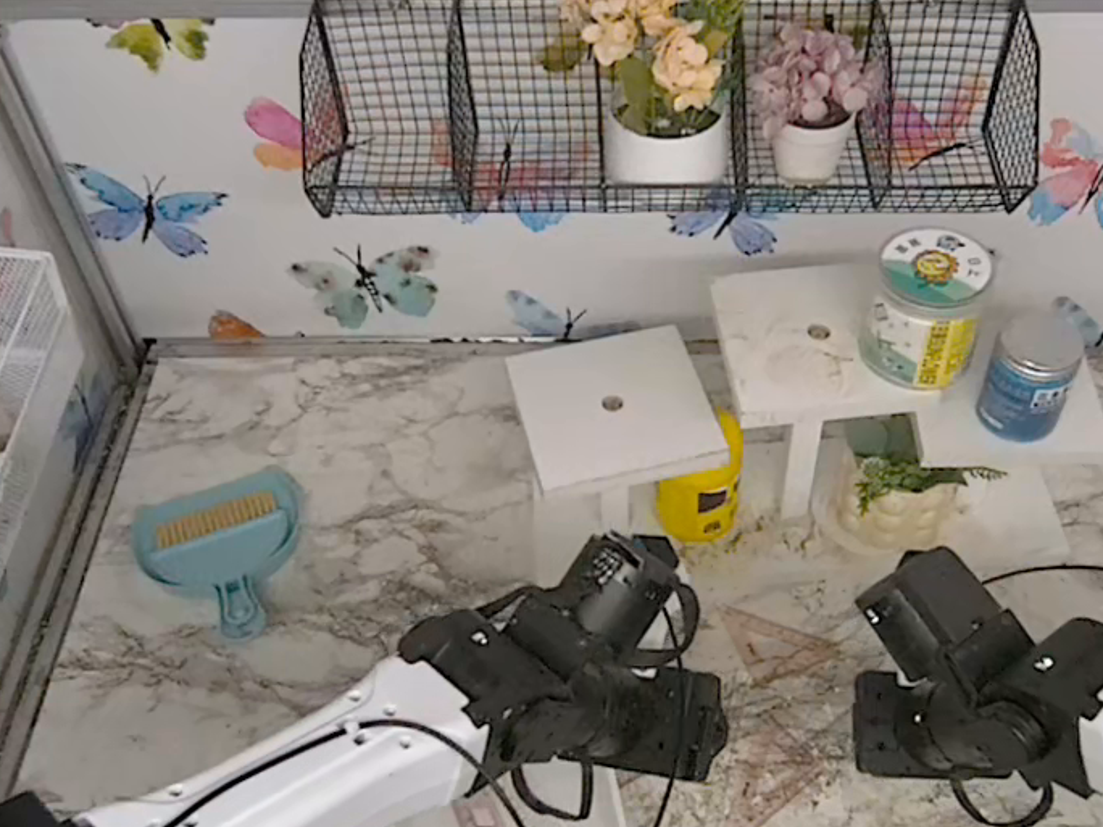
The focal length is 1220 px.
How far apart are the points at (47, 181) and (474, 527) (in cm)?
49.0
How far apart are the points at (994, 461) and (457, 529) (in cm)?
47.2
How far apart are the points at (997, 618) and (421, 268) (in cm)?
73.3
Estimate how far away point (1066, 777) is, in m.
0.61
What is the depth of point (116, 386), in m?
1.26
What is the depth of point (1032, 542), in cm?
106.5
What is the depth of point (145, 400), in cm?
120.0
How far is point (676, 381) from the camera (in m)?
0.99
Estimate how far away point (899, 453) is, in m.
1.01
